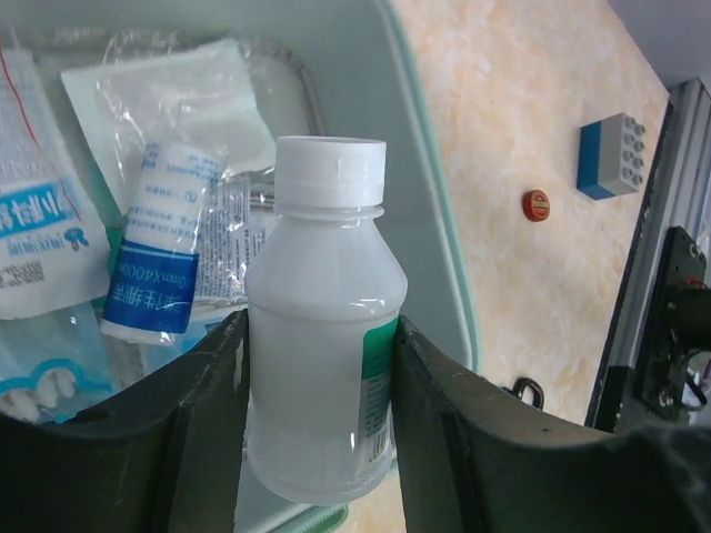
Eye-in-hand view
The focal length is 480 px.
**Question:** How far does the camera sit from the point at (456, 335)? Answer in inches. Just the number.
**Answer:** 9.3

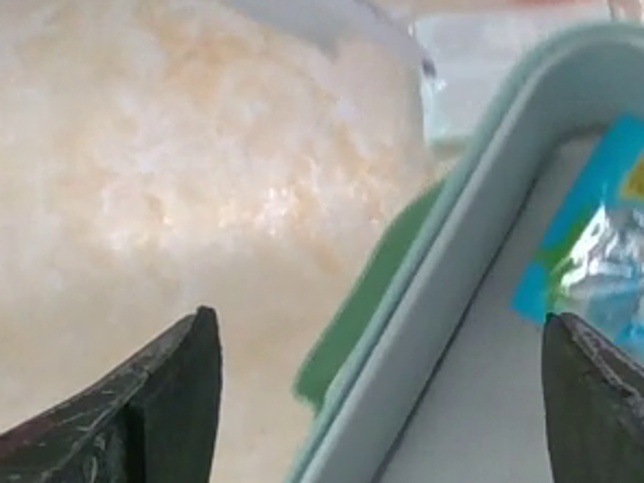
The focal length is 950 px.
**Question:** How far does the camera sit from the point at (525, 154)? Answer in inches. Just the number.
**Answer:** 13.9

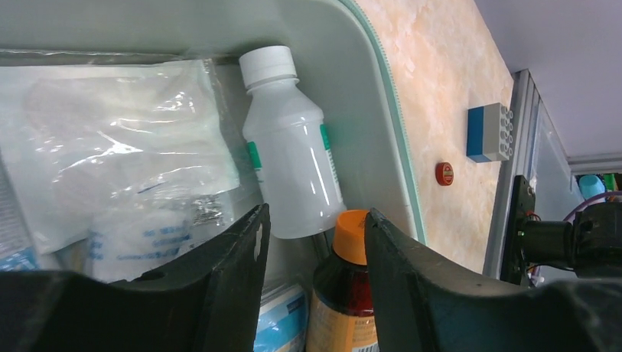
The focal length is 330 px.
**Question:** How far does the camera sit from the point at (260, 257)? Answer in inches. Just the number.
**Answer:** 4.9

